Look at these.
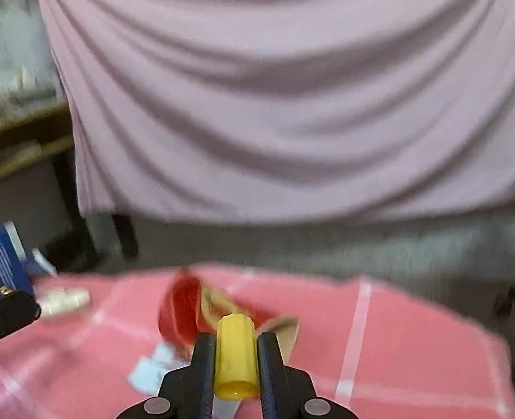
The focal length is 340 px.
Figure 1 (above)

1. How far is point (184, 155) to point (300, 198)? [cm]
roughly 37.9 centimetres
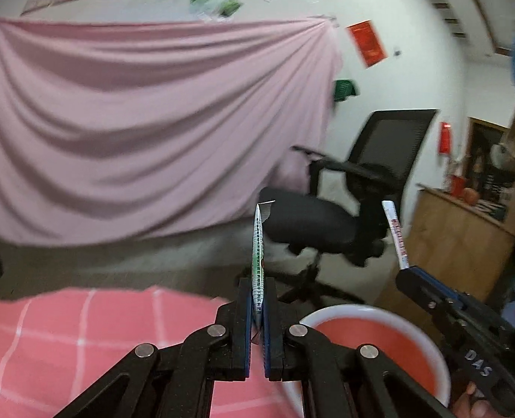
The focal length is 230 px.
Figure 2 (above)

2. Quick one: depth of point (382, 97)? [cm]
roughly 135.9 centimetres
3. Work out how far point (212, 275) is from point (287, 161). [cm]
roughly 68.8 centimetres
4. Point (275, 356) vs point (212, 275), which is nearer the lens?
point (275, 356)
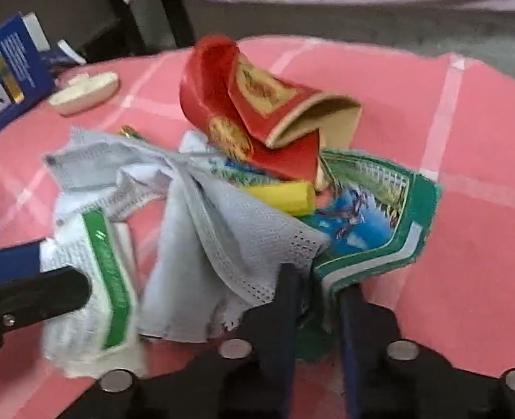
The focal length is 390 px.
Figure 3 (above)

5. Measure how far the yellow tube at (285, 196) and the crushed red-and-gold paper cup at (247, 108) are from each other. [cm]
roughly 5.0 centimetres
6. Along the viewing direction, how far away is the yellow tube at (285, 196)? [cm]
roughly 15.2 centimetres
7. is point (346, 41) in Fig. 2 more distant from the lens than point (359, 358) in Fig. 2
yes
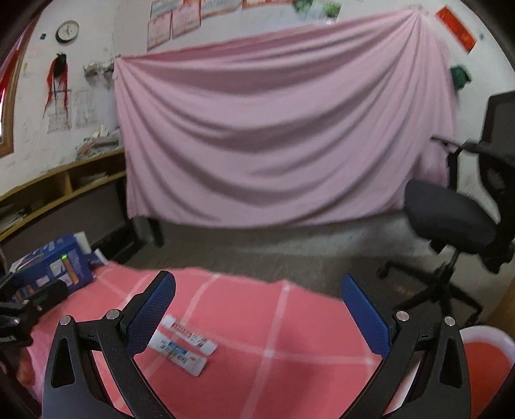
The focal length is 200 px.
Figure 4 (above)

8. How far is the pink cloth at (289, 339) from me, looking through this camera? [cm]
roughly 17.1 centimetres
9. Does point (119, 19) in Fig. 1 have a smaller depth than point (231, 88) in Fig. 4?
no
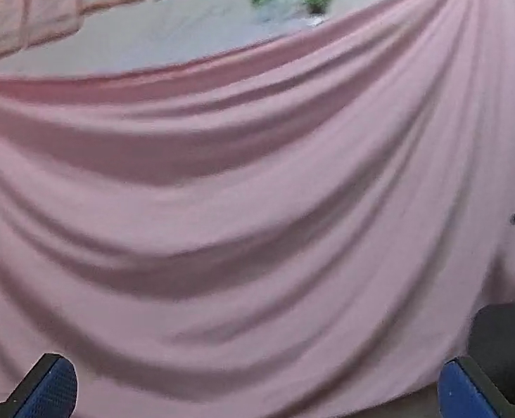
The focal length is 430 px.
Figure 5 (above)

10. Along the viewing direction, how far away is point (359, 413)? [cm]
roughly 100.5 centimetres
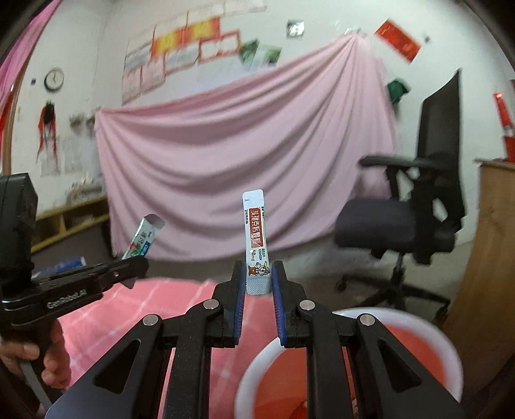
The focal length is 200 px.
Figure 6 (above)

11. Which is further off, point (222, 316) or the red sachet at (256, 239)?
the red sachet at (256, 239)
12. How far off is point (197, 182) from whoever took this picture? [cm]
roughly 102.6 centimetres
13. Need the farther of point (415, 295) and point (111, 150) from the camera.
point (111, 150)
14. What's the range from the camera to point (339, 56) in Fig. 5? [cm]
roughly 102.2 centimetres
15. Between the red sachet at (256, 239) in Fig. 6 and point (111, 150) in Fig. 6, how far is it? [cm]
roughly 138.4 centimetres
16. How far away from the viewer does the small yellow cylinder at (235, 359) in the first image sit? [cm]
roughly 10.7 centimetres
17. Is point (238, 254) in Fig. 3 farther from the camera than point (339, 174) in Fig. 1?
no
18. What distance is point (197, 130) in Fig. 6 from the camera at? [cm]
roughly 97.7 centimetres
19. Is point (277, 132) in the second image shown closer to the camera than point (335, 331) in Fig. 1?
no
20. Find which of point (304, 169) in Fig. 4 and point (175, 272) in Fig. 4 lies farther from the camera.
point (304, 169) in Fig. 4
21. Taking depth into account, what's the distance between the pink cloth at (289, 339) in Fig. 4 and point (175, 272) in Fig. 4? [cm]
roughly 19.9 centimetres
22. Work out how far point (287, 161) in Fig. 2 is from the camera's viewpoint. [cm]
roughly 111.2 centimetres
